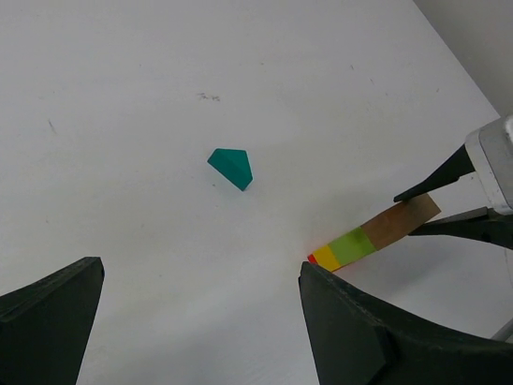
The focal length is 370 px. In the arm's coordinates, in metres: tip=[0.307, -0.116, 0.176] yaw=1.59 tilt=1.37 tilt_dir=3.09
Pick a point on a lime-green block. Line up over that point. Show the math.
Lime-green block: at (354, 245)
Spot straight below the gripper: (134, 339)
Error right in the image ~ 0.171 m
Error up in the image ~ 0.079 m
Image right, in the arm's axes = (cos(yaw), sin(yaw)) = (cos(1.59), sin(1.59)) = (-0.019, 1.000)
Image up, in the arm's axes = (-sin(yaw), cos(yaw)) = (-1.000, -0.019)
Move = error right * image right + error up * image up = 0.171 * (-0.019, 1.000) + 0.079 * (-1.000, -0.019) = (-0.082, 0.169) m
Goal = tip + move = (0.307, -0.116) + (-0.082, 0.169) = (0.225, 0.053) m
Length of the move = sqrt((-0.082)**2 + 0.169**2) = 0.188 m
Lined up before the move (within 0.02 m)? 0.188 >= 0.02, so no
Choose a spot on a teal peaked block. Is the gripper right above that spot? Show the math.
Teal peaked block: at (230, 163)
Spot straight below the gripper: (134, 339)
Error right in the image ~ 0.072 m
Error up in the image ~ 0.169 m
Image right, in the arm's axes = (cos(yaw), sin(yaw)) = (cos(1.59), sin(1.59)) = (-0.019, 1.000)
Image up, in the arm's axes = (-sin(yaw), cos(yaw)) = (-1.000, -0.019)
Move = error right * image right + error up * image up = 0.072 * (-0.019, 1.000) + 0.169 * (-1.000, -0.019) = (-0.170, 0.069) m
Goal = tip + move = (0.307, -0.116) + (-0.170, 0.069) = (0.137, -0.047) m
Length of the move = sqrt((-0.170)**2 + 0.069**2) = 0.183 m
Lined up (within 0.02 m)? 0.183 >= 0.02, so no
